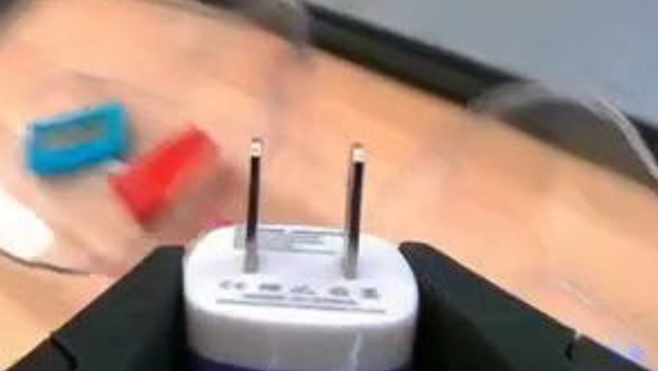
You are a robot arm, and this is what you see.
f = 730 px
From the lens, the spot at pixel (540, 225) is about 37.1 cm away.
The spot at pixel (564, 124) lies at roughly 39.3 cm from the camera.
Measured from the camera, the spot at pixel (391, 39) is 44.6 cm away.
